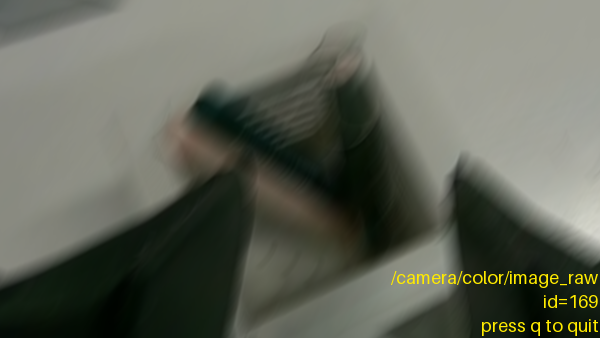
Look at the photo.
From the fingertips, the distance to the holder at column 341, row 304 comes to 69 mm.
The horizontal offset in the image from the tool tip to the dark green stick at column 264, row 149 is 32 mm left.
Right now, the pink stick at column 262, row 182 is 82 mm from the gripper tips.
